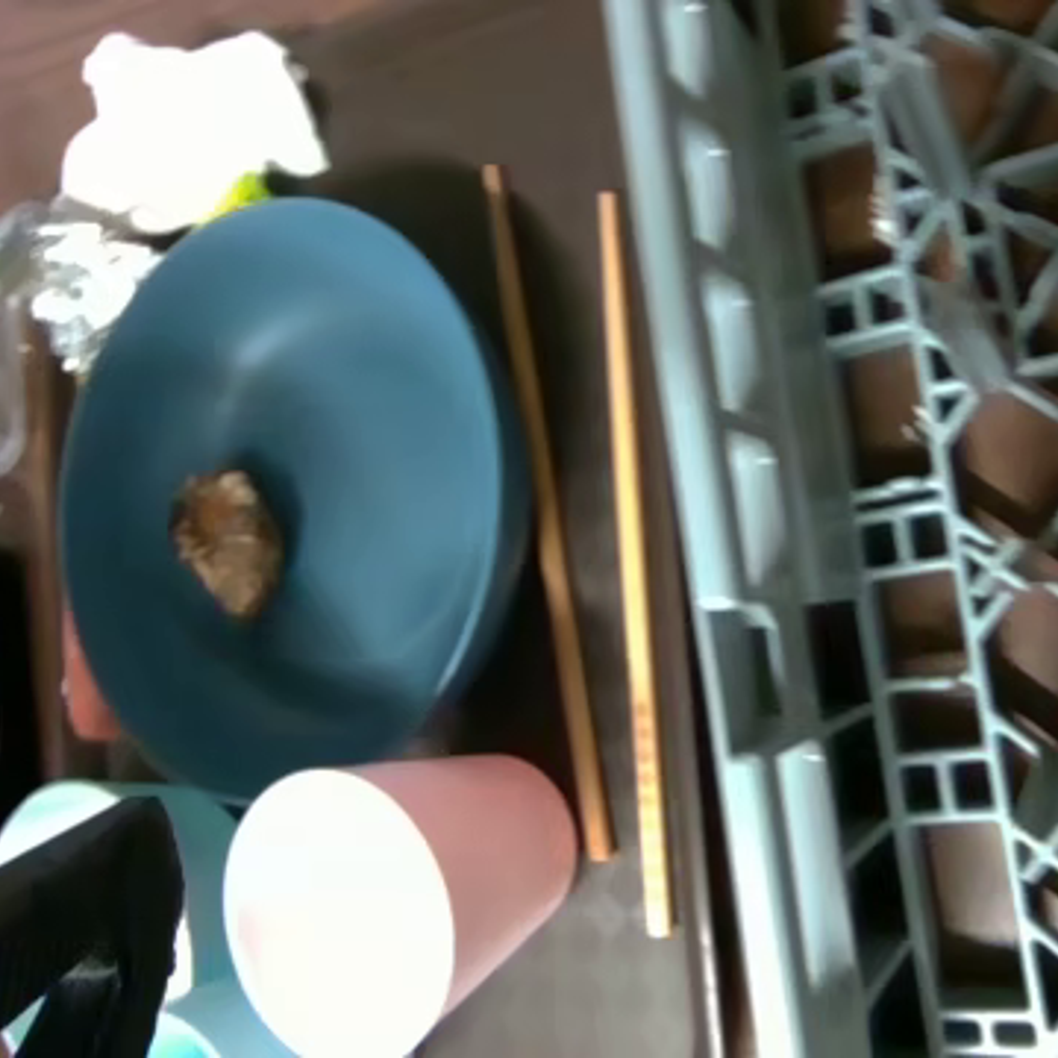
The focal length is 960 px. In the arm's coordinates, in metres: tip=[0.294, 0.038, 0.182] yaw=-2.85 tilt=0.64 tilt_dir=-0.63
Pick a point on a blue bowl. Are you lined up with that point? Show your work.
Blue bowl: pixel (295, 368)
Spot straight below the gripper: (951, 698)
Error right in the image ≈ -0.245 m
Error up in the image ≈ 0.112 m
Image right, in the arm's axes = (cos(yaw), sin(yaw)) = (cos(-2.85), sin(-2.85)) = (-0.958, -0.287)
Image up, in the arm's axes = (-sin(yaw), cos(yaw)) = (0.287, -0.958)
Move = error right × image right + error up × image up = -0.245 × (-0.958, -0.287) + 0.112 × (0.287, -0.958) = (0.267, -0.037) m
New position = tip + move = (0.294, 0.038) + (0.267, -0.037) = (0.561, 0.001) m
Length of the move = √(0.267² + (-0.037)²) = 0.270 m
Lined up (within 0.02 m)? 0.270 ≥ 0.02, so no
